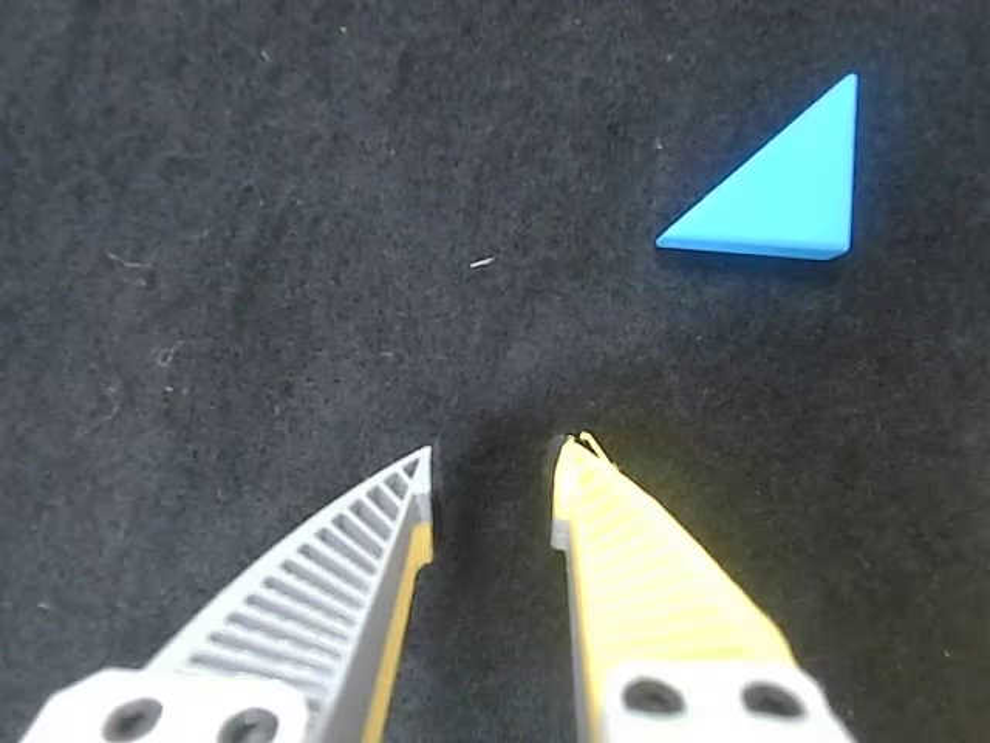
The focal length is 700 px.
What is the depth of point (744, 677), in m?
0.072
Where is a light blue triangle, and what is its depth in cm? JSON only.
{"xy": [781, 186], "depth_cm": 12.7}
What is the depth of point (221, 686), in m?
0.071
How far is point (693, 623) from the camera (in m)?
0.083
